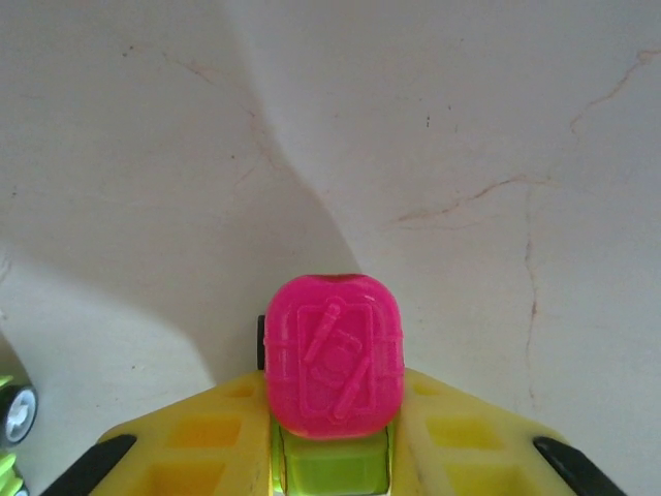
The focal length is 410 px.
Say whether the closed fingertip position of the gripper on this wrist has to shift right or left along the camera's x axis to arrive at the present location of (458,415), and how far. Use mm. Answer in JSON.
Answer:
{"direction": "right", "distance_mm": 21}

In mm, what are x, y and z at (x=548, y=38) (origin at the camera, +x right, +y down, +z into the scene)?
(59, -56, 108)

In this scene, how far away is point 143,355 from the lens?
0.323 feet

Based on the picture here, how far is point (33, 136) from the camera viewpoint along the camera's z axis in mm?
95

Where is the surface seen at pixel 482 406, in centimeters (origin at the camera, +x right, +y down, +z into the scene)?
(2.8, 2.9, 7.3)

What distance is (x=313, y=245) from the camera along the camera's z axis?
102mm

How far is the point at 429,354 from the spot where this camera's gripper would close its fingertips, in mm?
28

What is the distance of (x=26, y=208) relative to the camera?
3.75 inches

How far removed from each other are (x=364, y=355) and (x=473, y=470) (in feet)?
0.075

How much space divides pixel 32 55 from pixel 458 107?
10.5 centimetres

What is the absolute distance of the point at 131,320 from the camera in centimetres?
9.8

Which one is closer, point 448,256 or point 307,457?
point 307,457

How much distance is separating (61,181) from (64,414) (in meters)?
0.056

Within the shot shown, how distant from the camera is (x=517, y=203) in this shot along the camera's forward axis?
0.108 m

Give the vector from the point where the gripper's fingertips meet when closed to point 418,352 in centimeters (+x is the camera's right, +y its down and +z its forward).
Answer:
(2.2, -0.6, 1.2)

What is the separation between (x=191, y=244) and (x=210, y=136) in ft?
0.088

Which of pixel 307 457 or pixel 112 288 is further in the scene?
pixel 112 288

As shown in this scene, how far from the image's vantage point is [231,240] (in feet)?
0.329

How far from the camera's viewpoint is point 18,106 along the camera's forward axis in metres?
0.095

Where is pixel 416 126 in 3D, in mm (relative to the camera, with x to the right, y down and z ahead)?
(23, -31, 105)

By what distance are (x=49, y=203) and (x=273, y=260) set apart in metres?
0.055

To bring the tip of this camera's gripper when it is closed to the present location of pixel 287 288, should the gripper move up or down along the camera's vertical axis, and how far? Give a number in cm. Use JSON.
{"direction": "up", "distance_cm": 2.7}

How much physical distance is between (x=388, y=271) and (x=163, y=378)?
6.2 cm

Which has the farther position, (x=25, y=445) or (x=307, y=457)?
(x=25, y=445)

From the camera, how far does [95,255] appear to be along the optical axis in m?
0.097
